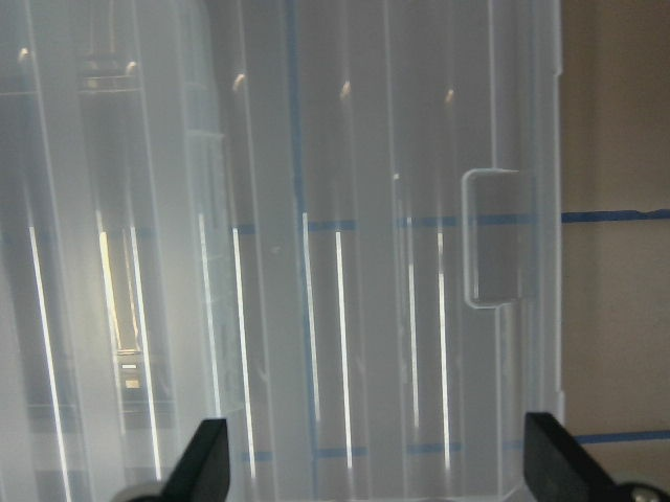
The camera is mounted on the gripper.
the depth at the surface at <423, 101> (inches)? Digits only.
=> 18.7
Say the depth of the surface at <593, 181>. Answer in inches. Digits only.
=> 19.3
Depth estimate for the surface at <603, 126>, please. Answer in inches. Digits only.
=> 19.0
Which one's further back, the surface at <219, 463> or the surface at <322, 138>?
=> surface at <322, 138>
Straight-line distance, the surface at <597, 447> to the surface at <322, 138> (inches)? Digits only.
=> 17.4
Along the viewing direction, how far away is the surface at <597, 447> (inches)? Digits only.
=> 20.8
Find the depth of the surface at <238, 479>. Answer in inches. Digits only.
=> 20.2
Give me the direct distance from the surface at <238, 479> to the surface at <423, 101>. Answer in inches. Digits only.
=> 17.0
